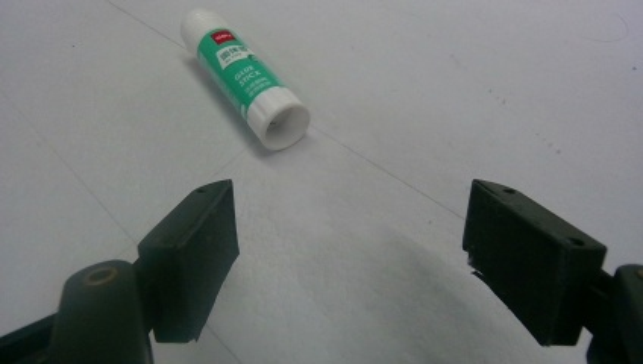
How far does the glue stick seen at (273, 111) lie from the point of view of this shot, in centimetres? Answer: 13.9 centimetres
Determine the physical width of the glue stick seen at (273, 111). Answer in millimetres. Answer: 22 millimetres
